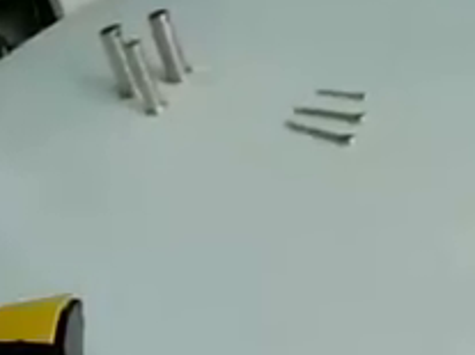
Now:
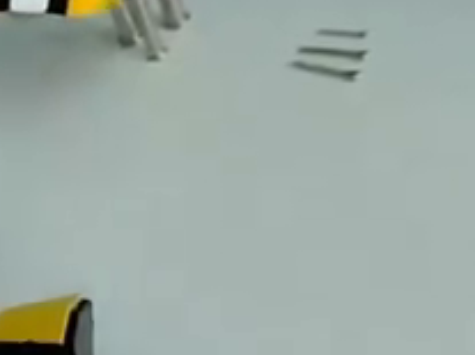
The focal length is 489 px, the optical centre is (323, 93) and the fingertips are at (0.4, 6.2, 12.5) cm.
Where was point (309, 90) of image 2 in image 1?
[306, 149]
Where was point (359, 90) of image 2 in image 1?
[357, 150]
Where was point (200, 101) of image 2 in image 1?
[193, 159]
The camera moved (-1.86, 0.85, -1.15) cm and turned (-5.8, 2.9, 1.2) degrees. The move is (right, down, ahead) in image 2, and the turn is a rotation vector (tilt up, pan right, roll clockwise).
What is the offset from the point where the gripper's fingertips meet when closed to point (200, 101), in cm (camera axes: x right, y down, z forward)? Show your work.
In image 1: (193, 159)
Lens distortion: small
Without the rotation = (193, 159) rotated by (5.8, -2.9, -1.2) degrees = (168, 113)
Shift in x = 168 - 200 = -32 px
Pixels from centre = 168 - 323 = -155 px
Depth = (focal length * move right - pixels from centre * move ahead) / shift = (489 * (-1.86) - (-155) * (-1.15)) / (-32) = (-909.54 - 178.25) / (-32) = -1087.79 / (-32) = 34.0 cm
Right of the camera: about -8.8 cm
Down from the camera: about 0.6 cm
From the fingertips = (right, down, depth) - fingertips = (-8.8, 0.6, 34.0) - (0.4, 6.2, 12.5) = (-9.2, -5.6, 21.5) cm
Would closing now pinch that exact spot? no
